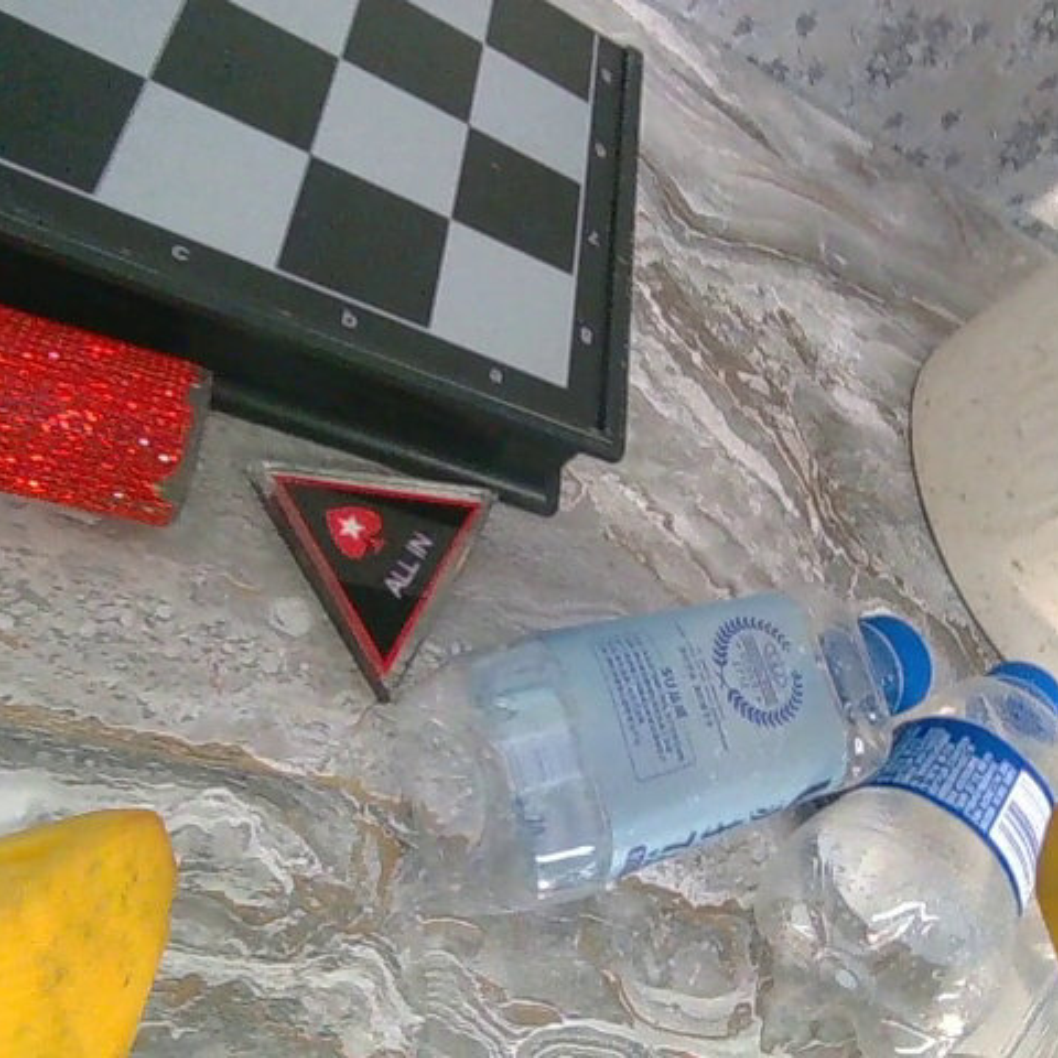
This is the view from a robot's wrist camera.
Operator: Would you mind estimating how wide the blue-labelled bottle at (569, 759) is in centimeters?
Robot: 5.2
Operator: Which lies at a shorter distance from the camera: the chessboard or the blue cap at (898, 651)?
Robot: chessboard
